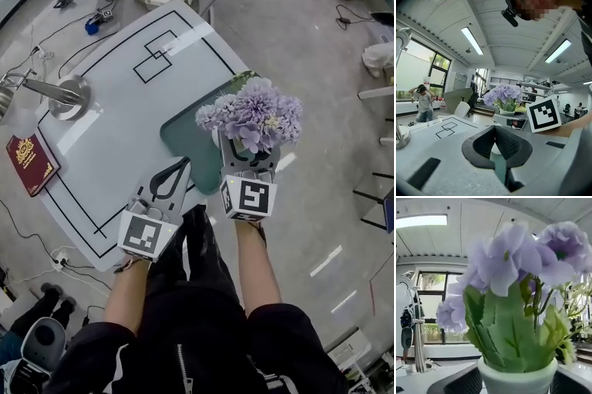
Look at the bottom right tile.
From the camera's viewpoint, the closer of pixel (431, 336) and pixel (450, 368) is pixel (450, 368).
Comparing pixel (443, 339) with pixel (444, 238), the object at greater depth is pixel (443, 339).
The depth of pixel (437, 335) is 2.7 m.
